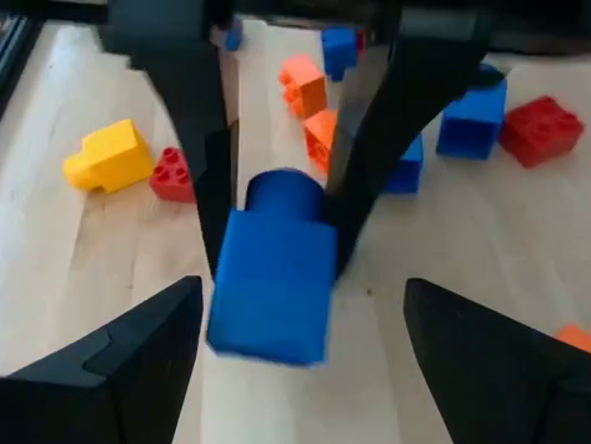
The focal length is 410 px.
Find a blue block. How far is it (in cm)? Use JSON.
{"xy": [474, 113], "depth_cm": 22.8}
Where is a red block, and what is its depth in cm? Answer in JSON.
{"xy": [544, 129], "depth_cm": 22.7}
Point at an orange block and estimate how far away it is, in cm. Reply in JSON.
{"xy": [301, 79], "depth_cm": 27.3}
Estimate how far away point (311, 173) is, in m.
0.27
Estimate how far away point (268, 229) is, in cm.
11.6
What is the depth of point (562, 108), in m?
0.26
